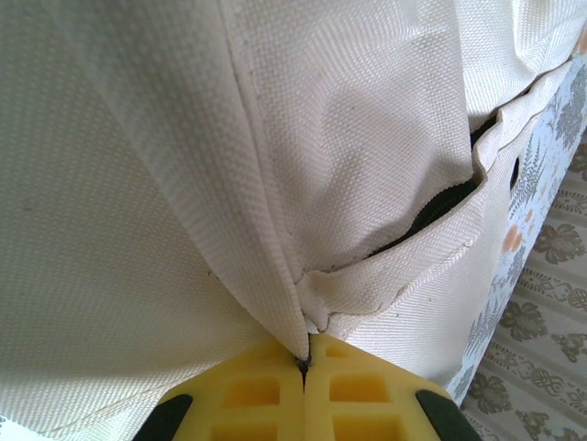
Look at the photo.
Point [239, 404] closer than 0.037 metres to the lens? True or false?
False
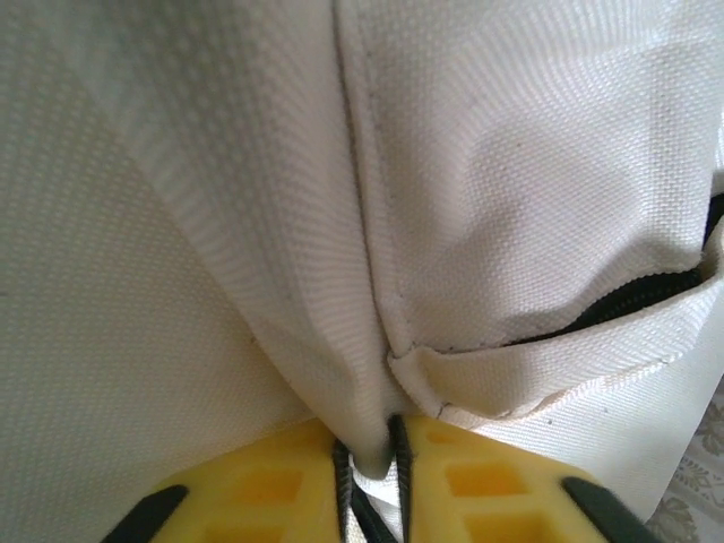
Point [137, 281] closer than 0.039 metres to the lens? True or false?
False
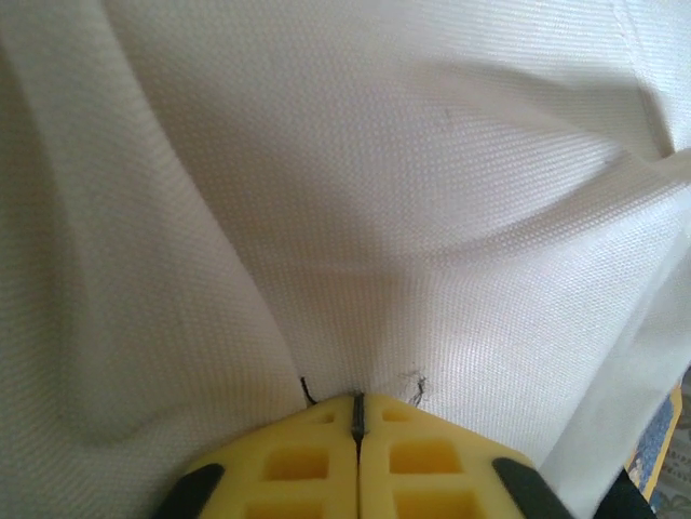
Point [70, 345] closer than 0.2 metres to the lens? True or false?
True
